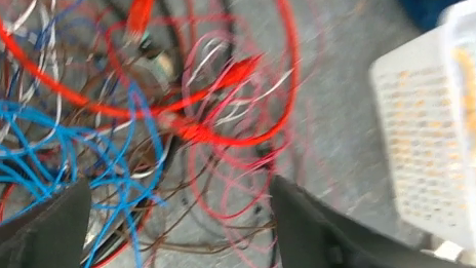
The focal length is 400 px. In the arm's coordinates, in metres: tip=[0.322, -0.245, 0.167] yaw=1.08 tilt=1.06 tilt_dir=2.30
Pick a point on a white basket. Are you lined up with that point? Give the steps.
White basket: at (440, 85)
Going straight down, the gripper lands at: (70, 181)
Gap right in the image ≈ 0.313 m
Gap up in the image ≈ 0.083 m
Image right, in the arm's axes = (cos(yaw), sin(yaw)) = (cos(1.08), sin(1.08)) = (0.471, 0.882)
Image up, in the arm's axes = (-sin(yaw), cos(yaw)) = (-0.882, 0.471)
Move = gap right × image right + gap up × image up = 0.313 × (0.471, 0.882) + 0.083 × (-0.882, 0.471) = (0.074, 0.315) m
Goal = tip + move = (0.322, -0.245) + (0.074, 0.315) = (0.396, 0.070) m
Distance to move = √(0.074² + 0.315²) = 0.324 m
Lined up (within 0.02 m)? 0.324 ≥ 0.02, so no
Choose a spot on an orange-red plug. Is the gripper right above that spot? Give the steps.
Orange-red plug: at (144, 0)
Going straight down, the gripper lands at: (70, 181)
Gap right in the image ≈ 0.043 m
Gap up in the image ≈ 0.128 m
Image right, in the arm's axes = (cos(yaw), sin(yaw)) = (cos(1.08), sin(1.08)) = (0.471, 0.882)
Image up, in the arm's axes = (-sin(yaw), cos(yaw)) = (-0.882, 0.471)
Move = gap right × image right + gap up × image up = 0.043 × (0.471, 0.882) + 0.128 × (-0.882, 0.471) = (-0.093, 0.098) m
Goal = tip + move = (0.322, -0.245) + (-0.093, 0.098) = (0.229, -0.147) m
Distance to move = √((-0.093)² + 0.098²) = 0.135 m
Lined up (within 0.02 m)? 0.135 ≥ 0.02, so no
